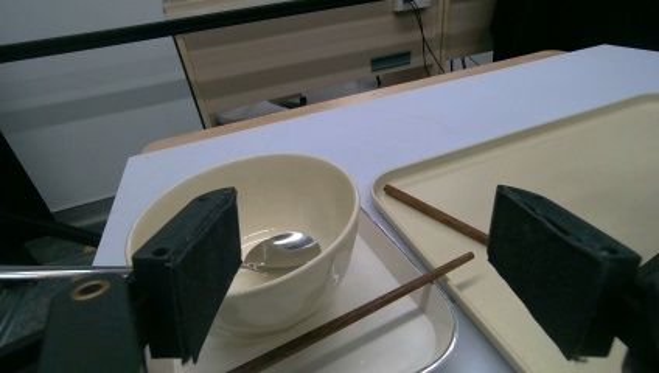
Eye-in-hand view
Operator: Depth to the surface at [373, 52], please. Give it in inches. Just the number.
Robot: 60.9
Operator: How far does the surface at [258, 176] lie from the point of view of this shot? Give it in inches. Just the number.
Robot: 9.1
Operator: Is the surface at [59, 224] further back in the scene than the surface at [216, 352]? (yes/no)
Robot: Yes
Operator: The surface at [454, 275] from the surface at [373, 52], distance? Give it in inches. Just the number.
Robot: 59.2
